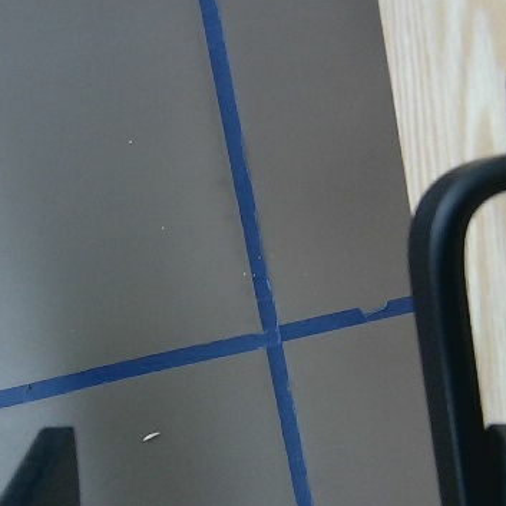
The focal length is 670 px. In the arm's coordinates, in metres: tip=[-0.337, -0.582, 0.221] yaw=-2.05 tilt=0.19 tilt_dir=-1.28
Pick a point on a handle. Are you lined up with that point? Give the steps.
Handle: pixel (440, 413)
Going straight down, the gripper lands at: (207, 322)
Gap right in the picture ≈ 0.031 m
Gap up in the picture ≈ 0.012 m (measured parallel to the ground, though from here the point appears below the landing spot)
Picture right, in the arm's axes = (cos(yaw), sin(yaw)) = (cos(-2.05), sin(-2.05)) = (-0.461, -0.887)
Picture up, in the arm's axes = (-sin(yaw), cos(yaw)) = (0.887, -0.461)
Move = gap right · picture right + gap up · picture up = 0.031 · (-0.461, -0.887) + 0.012 · (0.887, -0.461) = (-0.004, -0.033) m
Goal = tip + move = (-0.337, -0.582) + (-0.004, -0.033) = (-0.341, -0.615) m
Distance to move = √((-0.004)² + (-0.033)²) = 0.033 m
Lined up (within 0.02 m)? 0.033 ≥ 0.02, so no
